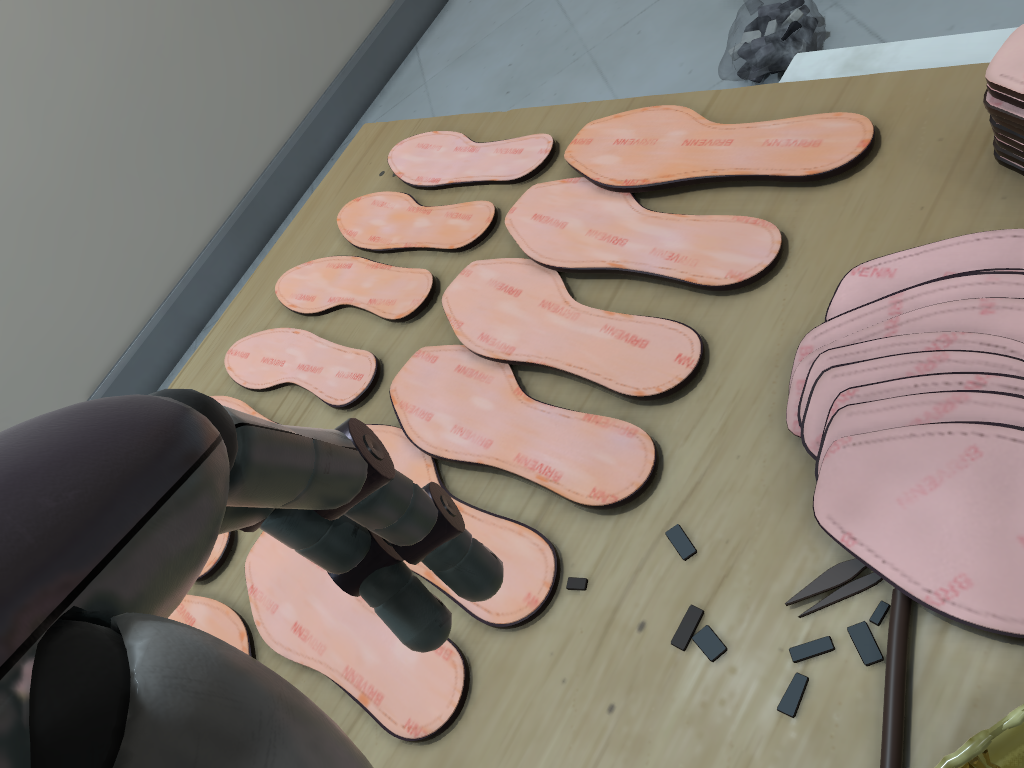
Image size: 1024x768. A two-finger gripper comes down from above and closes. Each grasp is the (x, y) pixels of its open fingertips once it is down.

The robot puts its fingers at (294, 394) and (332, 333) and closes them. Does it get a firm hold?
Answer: Yes

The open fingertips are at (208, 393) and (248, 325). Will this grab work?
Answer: No

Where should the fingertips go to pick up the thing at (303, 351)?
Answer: [[277, 396], [320, 329]]

